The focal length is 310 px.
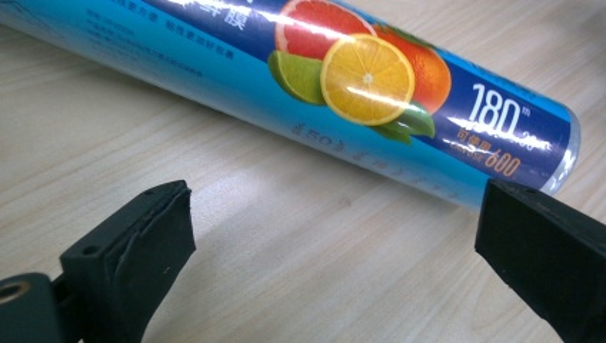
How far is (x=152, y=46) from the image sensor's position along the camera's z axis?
0.107 meters

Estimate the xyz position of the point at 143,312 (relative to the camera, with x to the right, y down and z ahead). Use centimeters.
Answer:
(-3.4, 3.0, 6.6)

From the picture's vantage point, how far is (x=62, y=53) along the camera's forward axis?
139 millimetres

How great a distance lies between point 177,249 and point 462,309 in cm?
13.1

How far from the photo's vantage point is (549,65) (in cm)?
23.9

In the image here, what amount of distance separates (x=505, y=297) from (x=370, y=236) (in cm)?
7.5

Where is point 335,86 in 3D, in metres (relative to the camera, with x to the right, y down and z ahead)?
(0.012, -0.030, 0.110)

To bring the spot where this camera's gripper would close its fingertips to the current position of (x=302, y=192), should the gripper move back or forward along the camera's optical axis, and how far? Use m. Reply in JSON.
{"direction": "forward", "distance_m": 0.031}

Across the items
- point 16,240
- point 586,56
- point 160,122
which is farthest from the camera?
point 586,56

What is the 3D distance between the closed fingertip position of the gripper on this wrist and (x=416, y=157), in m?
0.038

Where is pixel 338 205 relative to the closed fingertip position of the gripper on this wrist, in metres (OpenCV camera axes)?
(0.006, 0.009, 0.033)

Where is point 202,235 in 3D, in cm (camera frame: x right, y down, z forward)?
(-4.0, 2.6, 12.5)

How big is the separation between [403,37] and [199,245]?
0.113 m

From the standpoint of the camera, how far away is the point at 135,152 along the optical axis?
0.430 feet

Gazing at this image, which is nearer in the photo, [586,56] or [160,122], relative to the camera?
[160,122]

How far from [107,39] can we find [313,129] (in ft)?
0.260

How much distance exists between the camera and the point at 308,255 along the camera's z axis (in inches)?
5.25

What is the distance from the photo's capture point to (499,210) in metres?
0.083

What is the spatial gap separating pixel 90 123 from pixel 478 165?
0.526 feet

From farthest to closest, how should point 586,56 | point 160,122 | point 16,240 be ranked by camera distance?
point 586,56
point 160,122
point 16,240

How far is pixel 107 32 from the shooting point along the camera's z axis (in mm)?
105

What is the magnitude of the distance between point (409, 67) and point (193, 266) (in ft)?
0.362

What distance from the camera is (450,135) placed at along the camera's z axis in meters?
0.117

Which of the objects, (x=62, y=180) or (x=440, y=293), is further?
(x=440, y=293)

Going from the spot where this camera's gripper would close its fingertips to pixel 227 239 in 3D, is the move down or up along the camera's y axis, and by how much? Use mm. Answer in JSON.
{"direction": "down", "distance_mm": 22}

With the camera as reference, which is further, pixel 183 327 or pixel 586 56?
pixel 586 56

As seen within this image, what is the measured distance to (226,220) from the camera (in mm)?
130
